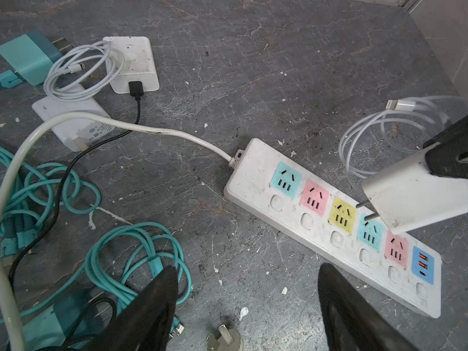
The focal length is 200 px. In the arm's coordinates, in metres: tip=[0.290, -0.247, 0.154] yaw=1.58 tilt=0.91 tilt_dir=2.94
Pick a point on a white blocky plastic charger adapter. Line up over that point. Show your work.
White blocky plastic charger adapter: pixel (76, 132)
Spot straight below the gripper: (216, 267)
Offset right in the picture ≈ -0.156 m
Offset up in the picture ≈ 0.121 m
Picture right, in the arm's axes = (cos(yaw), sin(yaw)) = (cos(1.58), sin(1.58)) = (-0.009, 1.000)
Picture up, in the arm's axes = (-sin(yaw), cos(yaw)) = (-1.000, -0.009)
Move = offset right × picture right + offset up × picture up = -0.156 × (-0.009, 1.000) + 0.121 × (-1.000, -0.009) = (-0.120, -0.157) m
New position = tip + move = (0.290, -0.247) + (-0.120, -0.157) = (0.170, -0.404) m
Distance to move = √((-0.120)² + (-0.157)²) = 0.198 m
Lined up before moving (within 0.02 m)? 0.198 ≥ 0.02, so no
